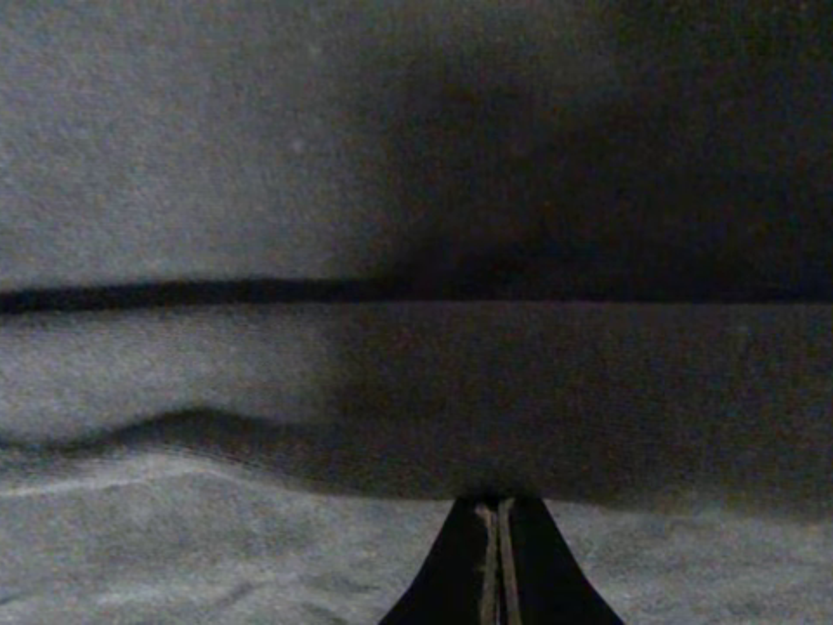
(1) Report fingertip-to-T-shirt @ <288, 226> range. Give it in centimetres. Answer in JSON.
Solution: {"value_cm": 5.9}
